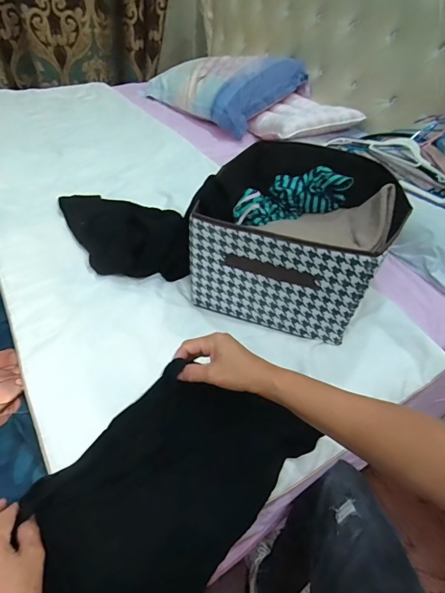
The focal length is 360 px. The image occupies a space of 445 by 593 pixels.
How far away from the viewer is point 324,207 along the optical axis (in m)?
0.83

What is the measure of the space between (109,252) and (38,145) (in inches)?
24.82

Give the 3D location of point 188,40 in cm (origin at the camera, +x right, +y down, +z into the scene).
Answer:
(-16.9, -127.6, 181.0)

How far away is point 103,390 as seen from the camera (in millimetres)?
522

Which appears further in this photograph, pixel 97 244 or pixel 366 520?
pixel 97 244

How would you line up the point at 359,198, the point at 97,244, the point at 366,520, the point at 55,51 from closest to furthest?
the point at 366,520
the point at 97,244
the point at 359,198
the point at 55,51

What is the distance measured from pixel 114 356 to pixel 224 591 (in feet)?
2.29

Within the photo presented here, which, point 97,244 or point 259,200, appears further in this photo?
point 259,200

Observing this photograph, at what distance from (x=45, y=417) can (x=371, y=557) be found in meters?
0.49

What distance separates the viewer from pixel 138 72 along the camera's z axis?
5.702 ft

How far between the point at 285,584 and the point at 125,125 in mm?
1316

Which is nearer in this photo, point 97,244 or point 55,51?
point 97,244

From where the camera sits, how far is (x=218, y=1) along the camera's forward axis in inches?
56.62

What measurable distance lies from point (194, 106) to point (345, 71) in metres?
0.52

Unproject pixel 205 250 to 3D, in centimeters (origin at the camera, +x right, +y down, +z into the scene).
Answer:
(-2.9, -7.6, 59.8)

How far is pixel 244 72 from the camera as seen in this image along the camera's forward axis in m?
1.19

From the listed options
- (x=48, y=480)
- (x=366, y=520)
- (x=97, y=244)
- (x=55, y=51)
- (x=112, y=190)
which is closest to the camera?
(x=48, y=480)

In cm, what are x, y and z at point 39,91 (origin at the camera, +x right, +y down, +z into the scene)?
(-70.8, -78.9, 139.9)

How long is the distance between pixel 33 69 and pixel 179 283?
1555mm

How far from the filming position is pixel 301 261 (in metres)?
0.54

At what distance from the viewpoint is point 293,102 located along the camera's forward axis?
1.21 metres

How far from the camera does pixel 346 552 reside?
1.691ft

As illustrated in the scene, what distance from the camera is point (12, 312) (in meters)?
0.61
